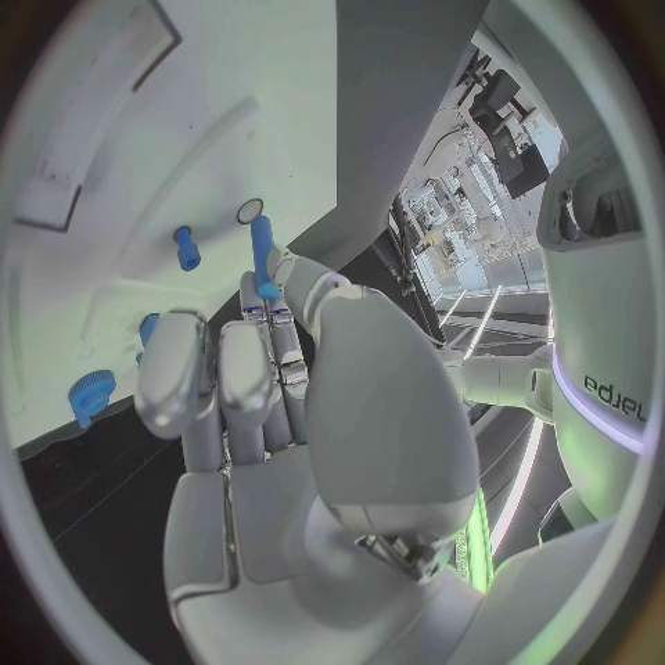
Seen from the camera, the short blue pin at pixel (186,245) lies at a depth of 9.0 cm.
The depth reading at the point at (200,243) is 11.4 cm.
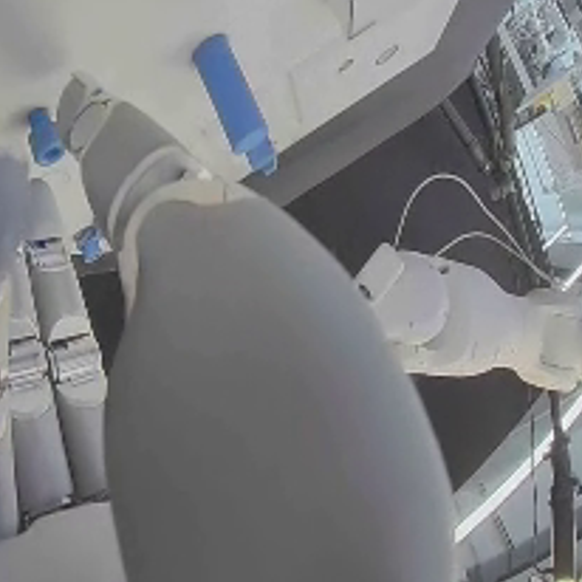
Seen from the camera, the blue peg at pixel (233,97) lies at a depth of 14.2 cm.
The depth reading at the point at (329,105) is 35.1 cm.
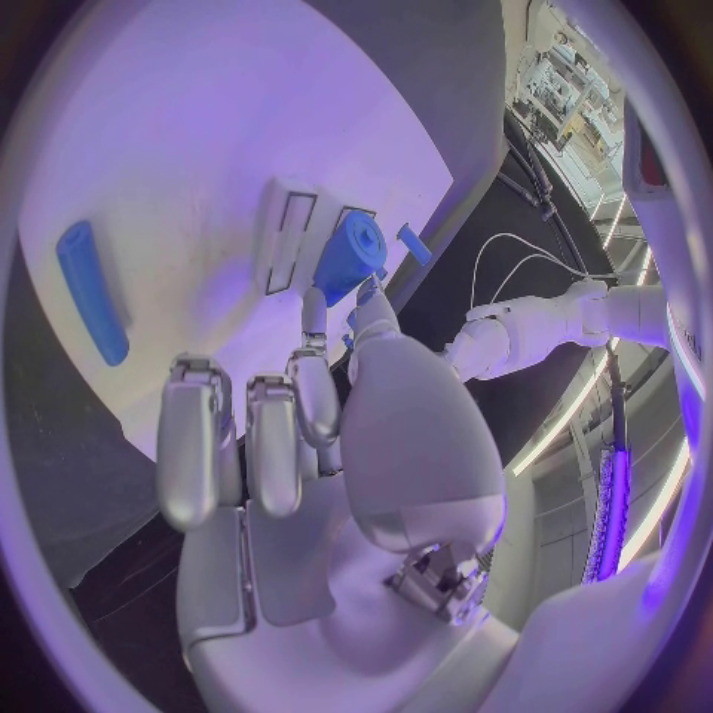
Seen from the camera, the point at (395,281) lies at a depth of 40.6 cm.
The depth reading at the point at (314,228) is 10.7 cm.
